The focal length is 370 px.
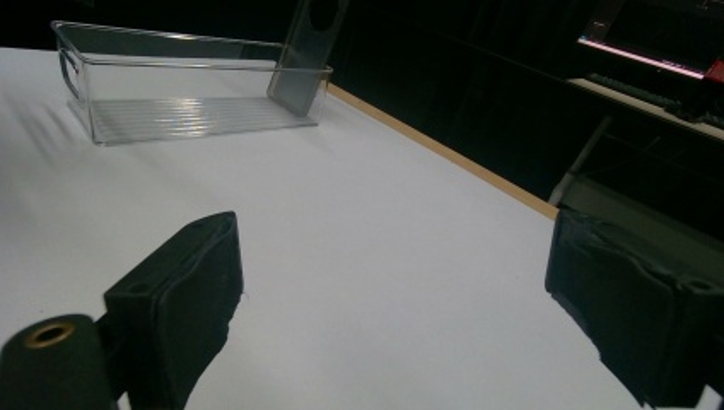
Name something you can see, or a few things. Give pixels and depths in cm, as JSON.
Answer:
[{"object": "plate", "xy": [304, 58], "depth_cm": 47.2}, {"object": "tray", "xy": [188, 117], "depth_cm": 36.6}]

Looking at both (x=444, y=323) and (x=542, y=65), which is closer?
(x=444, y=323)

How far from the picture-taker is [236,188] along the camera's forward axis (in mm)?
319

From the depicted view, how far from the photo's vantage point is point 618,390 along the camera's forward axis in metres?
0.25

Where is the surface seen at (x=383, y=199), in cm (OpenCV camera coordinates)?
(2.3, -0.7, 37.4)

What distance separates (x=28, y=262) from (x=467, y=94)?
5.040ft

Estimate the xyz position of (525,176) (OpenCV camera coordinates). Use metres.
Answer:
(0.799, -0.142, 1.792)

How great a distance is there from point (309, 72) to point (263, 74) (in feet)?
0.20

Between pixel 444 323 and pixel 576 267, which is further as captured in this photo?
pixel 444 323

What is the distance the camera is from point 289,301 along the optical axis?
23.4cm

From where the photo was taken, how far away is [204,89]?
360 millimetres

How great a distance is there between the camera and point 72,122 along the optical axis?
335 millimetres

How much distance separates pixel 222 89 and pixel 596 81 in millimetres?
1381

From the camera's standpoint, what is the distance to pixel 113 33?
354 mm

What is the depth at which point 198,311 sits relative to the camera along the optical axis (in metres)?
0.07

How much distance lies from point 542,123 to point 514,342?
161.6 centimetres

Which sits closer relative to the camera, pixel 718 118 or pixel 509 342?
pixel 509 342

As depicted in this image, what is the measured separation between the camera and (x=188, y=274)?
6.1 cm
